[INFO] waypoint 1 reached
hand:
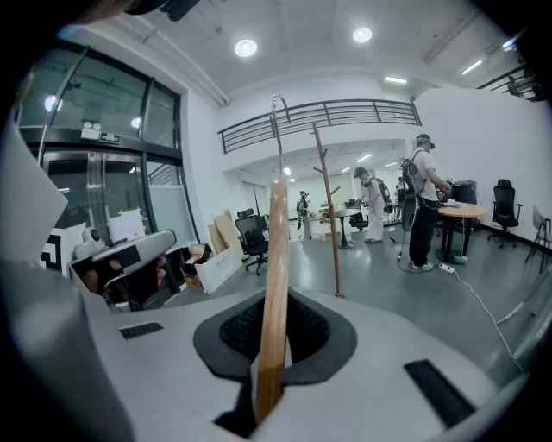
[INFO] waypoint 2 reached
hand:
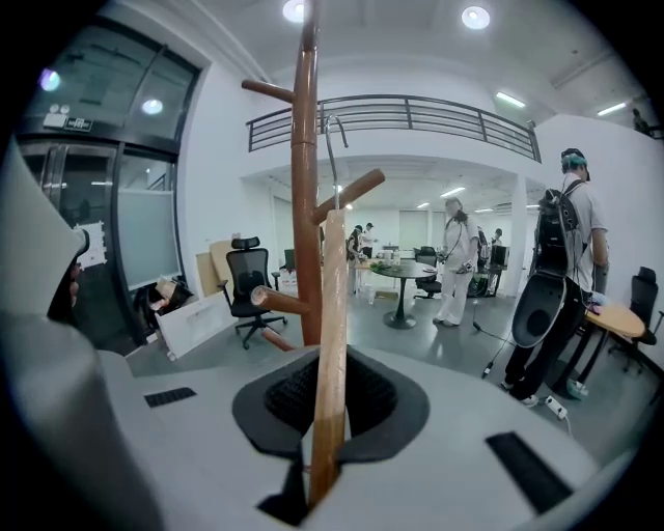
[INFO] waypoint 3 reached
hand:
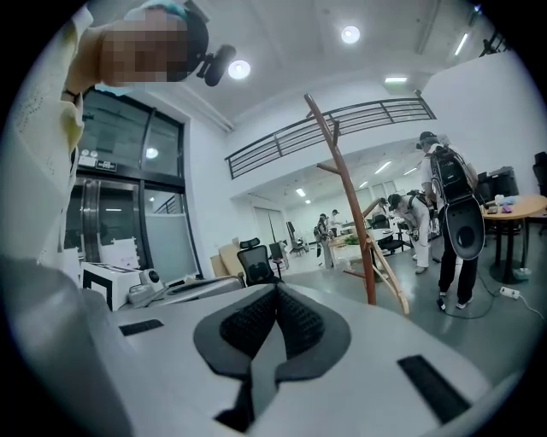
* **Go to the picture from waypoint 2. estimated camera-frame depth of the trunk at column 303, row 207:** 17 cm
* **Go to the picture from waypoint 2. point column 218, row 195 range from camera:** 236 cm
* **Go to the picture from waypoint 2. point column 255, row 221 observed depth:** 350 cm
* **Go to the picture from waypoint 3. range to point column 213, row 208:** 305 cm
